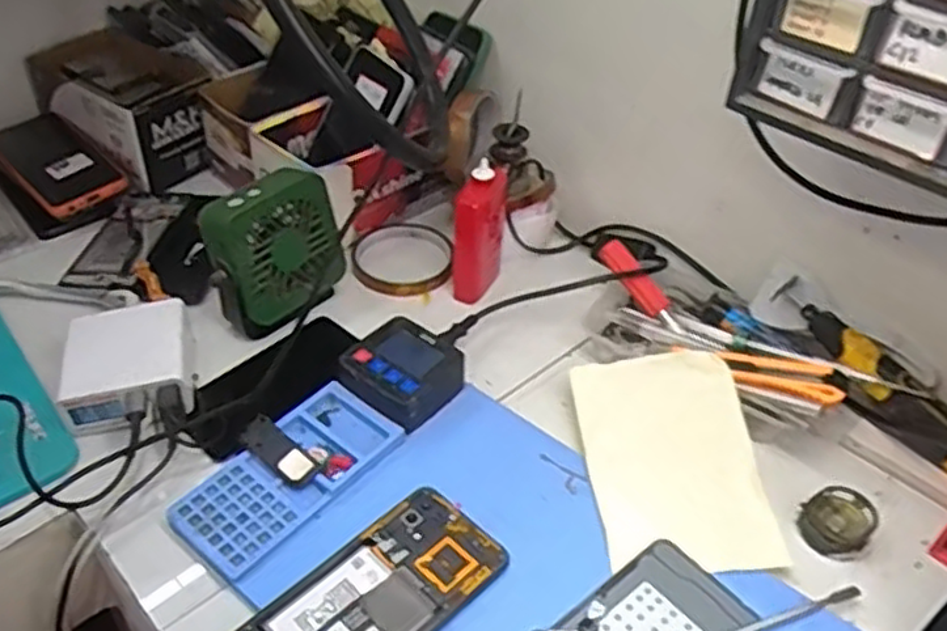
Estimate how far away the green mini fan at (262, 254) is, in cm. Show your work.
Edges: (253, 182), (294, 318)
True span ~ 11.0 cm
Apparent span = sqrt((294 - 253)**2 + (318 - 182)**2) = 142 px
Focal length ~ 830 px
Distance from the camera = focal length * true span / apparent span = 830 * 11.0 / 142 = 64.3 cm
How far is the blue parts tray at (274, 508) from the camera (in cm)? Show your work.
Edges: (195, 552), (369, 405)
True span ~ 14.8 cm
Apparent span = sqrt((369 - 195)**2 + (552 - 405)**2) = 228 px
Distance from the camera = focal length * true span / apparent span = 830 * 14.8 / 228 = 53.9 cm
